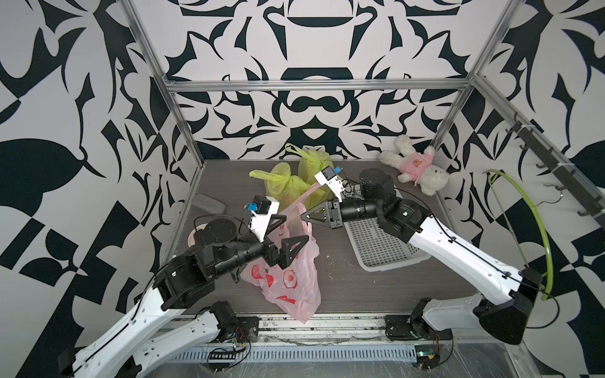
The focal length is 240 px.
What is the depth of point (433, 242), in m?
0.46
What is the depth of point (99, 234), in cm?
65.2
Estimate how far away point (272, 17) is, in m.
0.78
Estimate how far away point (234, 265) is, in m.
0.47
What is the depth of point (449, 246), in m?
0.46
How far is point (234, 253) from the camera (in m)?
0.45
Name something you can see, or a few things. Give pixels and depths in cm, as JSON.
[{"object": "grey oval stone", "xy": [215, 208], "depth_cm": 100.8}, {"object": "white plush bunny pink shirt", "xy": [419, 169], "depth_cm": 108.9}]
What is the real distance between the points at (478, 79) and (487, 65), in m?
0.05
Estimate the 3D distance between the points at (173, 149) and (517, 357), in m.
1.41
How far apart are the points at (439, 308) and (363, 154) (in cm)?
80.6
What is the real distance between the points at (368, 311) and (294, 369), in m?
0.28
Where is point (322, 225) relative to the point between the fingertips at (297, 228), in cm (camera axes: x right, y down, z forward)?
6.0, -0.8, 0.4
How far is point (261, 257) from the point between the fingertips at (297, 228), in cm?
11.7
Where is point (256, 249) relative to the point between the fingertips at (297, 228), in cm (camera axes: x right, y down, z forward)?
-8.4, 2.8, -8.2
